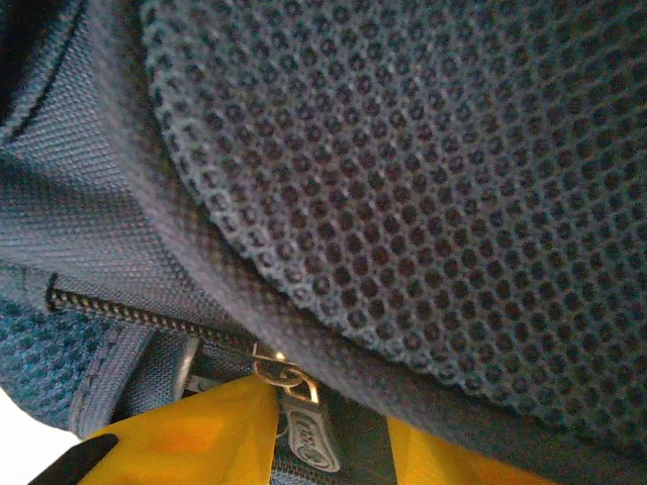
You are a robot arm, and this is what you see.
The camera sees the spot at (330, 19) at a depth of 2in.
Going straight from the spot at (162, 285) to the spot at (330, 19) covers 2in.
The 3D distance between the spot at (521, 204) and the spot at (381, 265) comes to 1in.
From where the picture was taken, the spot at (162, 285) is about 3in away.
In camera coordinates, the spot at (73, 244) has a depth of 3in.
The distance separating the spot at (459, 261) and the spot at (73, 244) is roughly 3in.
